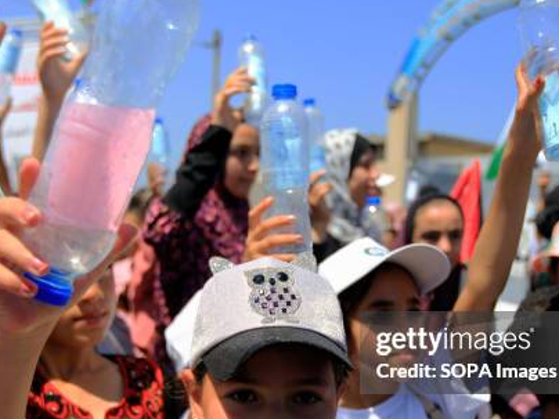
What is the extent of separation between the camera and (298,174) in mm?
3088

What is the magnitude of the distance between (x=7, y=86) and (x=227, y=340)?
15.1 feet

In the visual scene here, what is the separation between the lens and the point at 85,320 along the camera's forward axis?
8.17ft

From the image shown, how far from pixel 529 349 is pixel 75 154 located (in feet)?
5.87

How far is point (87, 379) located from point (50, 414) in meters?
0.22

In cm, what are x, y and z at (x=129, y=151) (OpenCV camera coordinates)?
(-22, -9, 122)

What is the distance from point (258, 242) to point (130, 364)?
29.8 inches

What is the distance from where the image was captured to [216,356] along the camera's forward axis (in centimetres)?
161

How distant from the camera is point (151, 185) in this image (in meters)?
6.21

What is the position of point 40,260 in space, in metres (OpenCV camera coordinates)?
(-0.33, 0.07, 1.11)

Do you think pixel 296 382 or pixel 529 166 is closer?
pixel 296 382

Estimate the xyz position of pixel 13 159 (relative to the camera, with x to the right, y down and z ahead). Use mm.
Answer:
(-3217, -599, 9863)

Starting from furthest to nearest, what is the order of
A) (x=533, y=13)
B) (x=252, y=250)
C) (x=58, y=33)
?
(x=58, y=33)
(x=533, y=13)
(x=252, y=250)

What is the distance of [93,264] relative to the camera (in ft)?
3.91

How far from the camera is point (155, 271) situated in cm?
466

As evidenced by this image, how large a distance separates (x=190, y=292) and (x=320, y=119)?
83.4 inches

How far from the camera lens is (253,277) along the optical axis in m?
1.68

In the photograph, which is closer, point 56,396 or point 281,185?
point 56,396

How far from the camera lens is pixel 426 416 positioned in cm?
242

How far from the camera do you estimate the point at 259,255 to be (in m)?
2.13

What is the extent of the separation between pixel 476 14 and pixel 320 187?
476 centimetres

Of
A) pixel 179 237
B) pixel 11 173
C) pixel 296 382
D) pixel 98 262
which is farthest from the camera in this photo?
pixel 11 173

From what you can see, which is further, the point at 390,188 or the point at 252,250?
the point at 390,188
